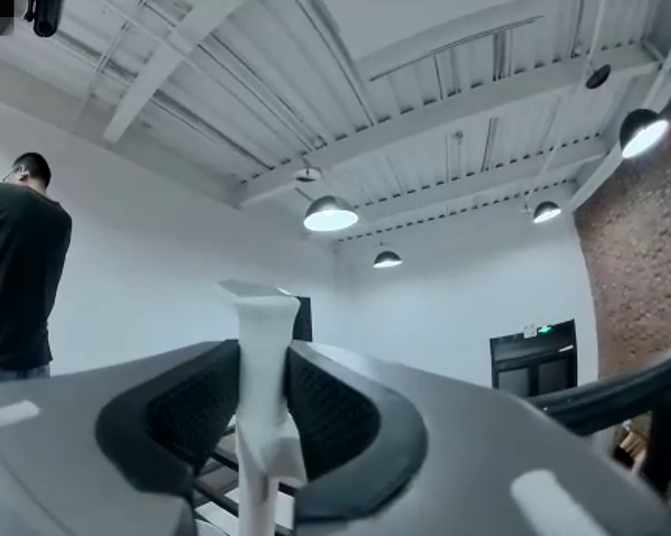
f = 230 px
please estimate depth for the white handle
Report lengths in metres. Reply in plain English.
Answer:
The white handle lies at roughly 0.10 meters from the camera.
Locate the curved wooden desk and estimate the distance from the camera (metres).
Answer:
The camera can't see the curved wooden desk from here.
